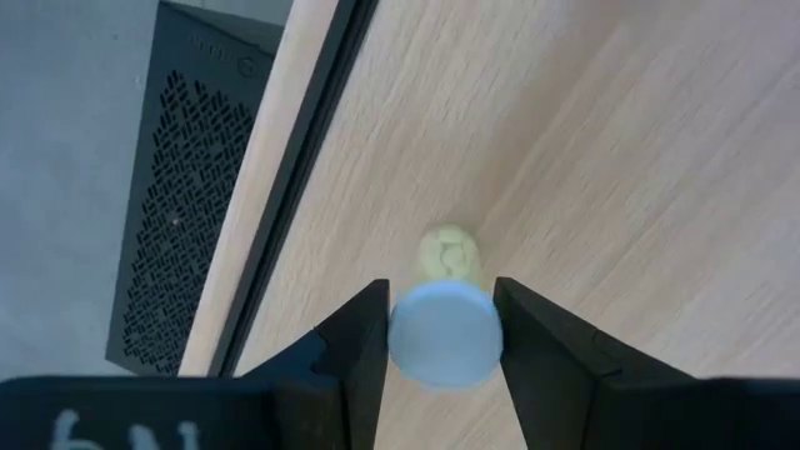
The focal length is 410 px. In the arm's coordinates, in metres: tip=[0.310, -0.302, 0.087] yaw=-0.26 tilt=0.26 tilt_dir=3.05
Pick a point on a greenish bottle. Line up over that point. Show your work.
Greenish bottle: at (446, 328)
Spot straight below the gripper: (443, 295)
Error right in the picture ≈ 0.003 m
Error up in the picture ≈ 0.003 m
Picture right, in the arm's axes = (cos(yaw), sin(yaw)) = (cos(-0.26), sin(-0.26)) = (0.966, -0.257)
Picture up, in the arm's axes = (-sin(yaw), cos(yaw)) = (0.257, 0.966)
Move = error right · picture right + error up · picture up = 0.003 · (0.966, -0.257) + 0.003 · (0.257, 0.966) = (0.004, 0.002) m
Goal = tip + move = (0.310, -0.302) + (0.004, 0.002) = (0.314, -0.300) m
Length of the move = √(0.004² + 0.002²) = 0.004 m
Lined up already (within 0.02 m)? 0.004 < 0.02, so yes
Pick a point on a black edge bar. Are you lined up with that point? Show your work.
Black edge bar: at (300, 163)
Spot straight below the gripper: (443, 295)
Error right in the picture ≈ -0.060 m
Error up in the picture ≈ 0.023 m
Picture right, in the arm's axes = (cos(yaw), sin(yaw)) = (cos(-0.26), sin(-0.26)) = (0.966, -0.257)
Picture up, in the arm's axes = (-sin(yaw), cos(yaw)) = (0.257, 0.966)
Move = error right · picture right + error up · picture up = -0.060 · (0.966, -0.257) + 0.023 · (0.257, 0.966) = (-0.052, 0.038) m
Goal = tip + move = (0.310, -0.302) + (-0.052, 0.038) = (0.258, -0.264) m
Length of the move = √((-0.052)² + 0.038²) = 0.064 m
Lined up (within 0.02 m)? 0.064 ≥ 0.02, so no
